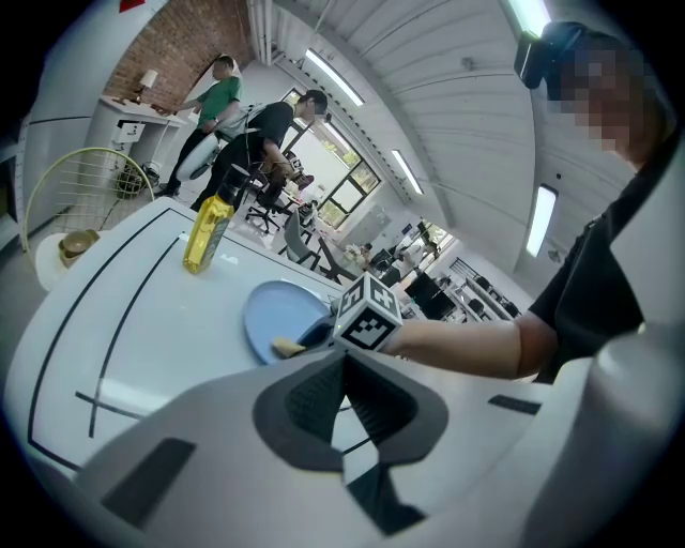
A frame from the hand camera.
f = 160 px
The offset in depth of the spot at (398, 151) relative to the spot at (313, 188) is -1.5 m.
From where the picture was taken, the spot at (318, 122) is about 3.1 m away.
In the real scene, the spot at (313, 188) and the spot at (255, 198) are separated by 1.6 m, point to point.
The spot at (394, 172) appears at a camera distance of 4.0 m.
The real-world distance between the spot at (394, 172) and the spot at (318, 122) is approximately 2.4 m.
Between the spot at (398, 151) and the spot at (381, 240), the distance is 2.5 m.
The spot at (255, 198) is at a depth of 2.9 m.
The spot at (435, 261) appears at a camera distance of 4.2 m.
